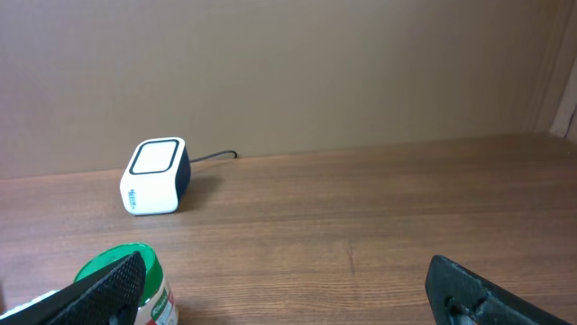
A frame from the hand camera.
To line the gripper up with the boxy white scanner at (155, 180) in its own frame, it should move 206 mm to the left and 144 mm down.
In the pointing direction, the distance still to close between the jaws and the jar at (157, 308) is 101 mm.
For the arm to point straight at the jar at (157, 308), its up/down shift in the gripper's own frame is 146 mm down.
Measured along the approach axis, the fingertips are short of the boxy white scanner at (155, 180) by 329 mm.
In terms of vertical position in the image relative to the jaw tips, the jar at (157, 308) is further down.
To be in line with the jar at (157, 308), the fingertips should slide 111 mm to the left.
